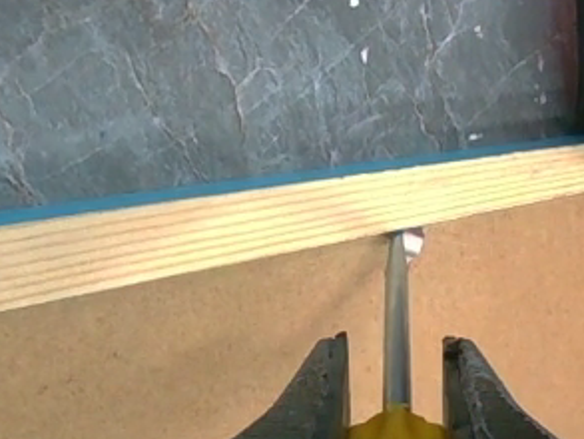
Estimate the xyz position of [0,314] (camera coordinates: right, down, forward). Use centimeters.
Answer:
(-5.4, 1.8, 17.2)

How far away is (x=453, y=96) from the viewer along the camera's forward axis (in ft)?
0.80

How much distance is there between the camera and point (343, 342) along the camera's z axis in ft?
0.46

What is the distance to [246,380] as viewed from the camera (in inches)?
8.03

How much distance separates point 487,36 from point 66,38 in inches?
4.79

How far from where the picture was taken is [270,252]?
7.68 inches

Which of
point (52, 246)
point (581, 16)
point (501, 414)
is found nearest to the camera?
point (501, 414)

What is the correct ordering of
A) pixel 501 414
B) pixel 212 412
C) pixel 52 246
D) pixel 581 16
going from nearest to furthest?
1. pixel 501 414
2. pixel 52 246
3. pixel 212 412
4. pixel 581 16

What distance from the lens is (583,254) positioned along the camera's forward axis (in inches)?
10.54

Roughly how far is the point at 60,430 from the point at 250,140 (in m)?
0.08

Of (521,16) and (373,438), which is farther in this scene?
(521,16)

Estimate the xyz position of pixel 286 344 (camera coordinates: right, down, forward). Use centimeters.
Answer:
(-0.1, 3.0, 21.0)

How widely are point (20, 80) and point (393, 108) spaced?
0.10 meters

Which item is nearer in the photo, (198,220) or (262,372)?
(198,220)

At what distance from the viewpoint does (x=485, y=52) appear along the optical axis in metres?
0.25

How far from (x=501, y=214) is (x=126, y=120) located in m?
0.11

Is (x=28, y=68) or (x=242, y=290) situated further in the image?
(x=242, y=290)

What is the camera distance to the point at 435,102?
0.24 meters

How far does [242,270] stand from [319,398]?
9.2 centimetres

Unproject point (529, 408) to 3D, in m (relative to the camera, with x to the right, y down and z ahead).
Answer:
(0.074, 0.059, 0.259)

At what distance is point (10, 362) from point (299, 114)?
0.09 metres

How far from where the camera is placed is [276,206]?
0.640ft

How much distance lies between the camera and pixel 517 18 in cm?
25.4
